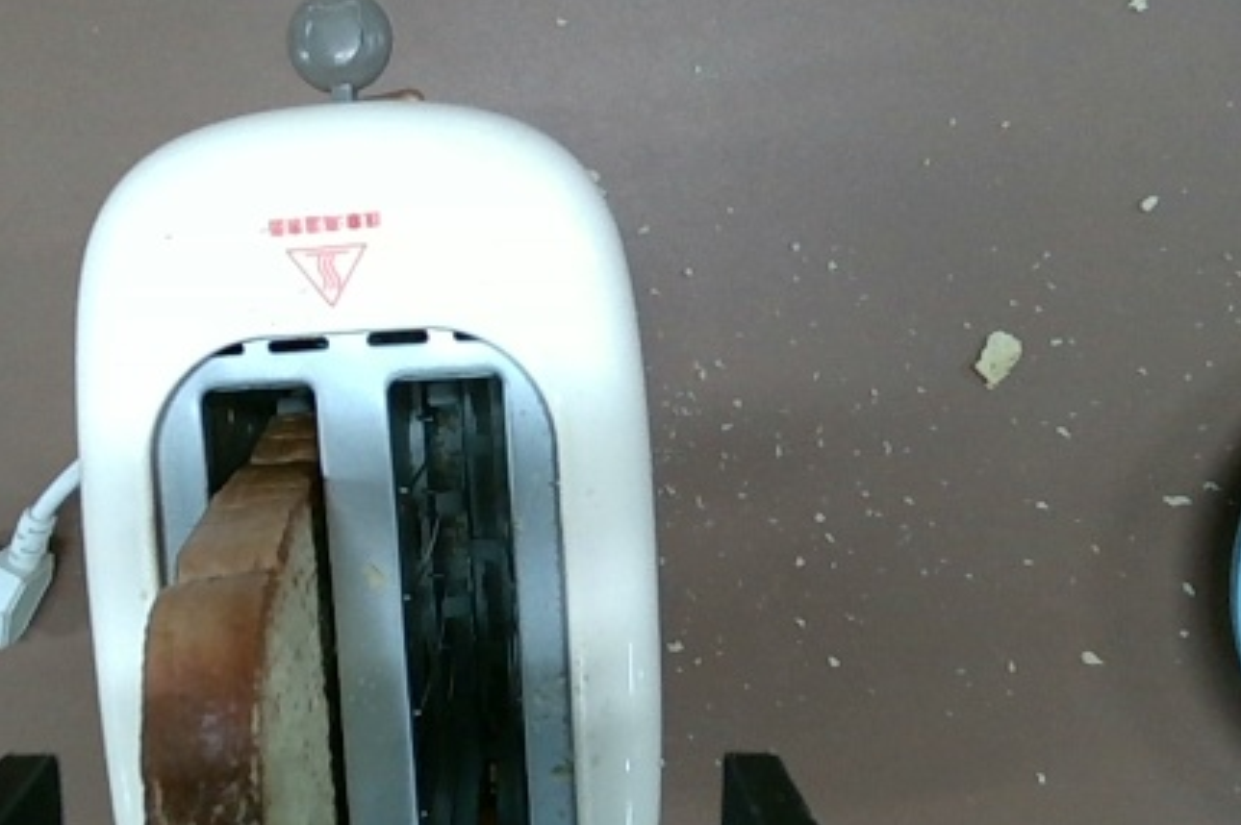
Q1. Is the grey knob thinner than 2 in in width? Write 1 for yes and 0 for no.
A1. 1

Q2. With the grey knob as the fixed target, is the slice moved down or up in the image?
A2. up

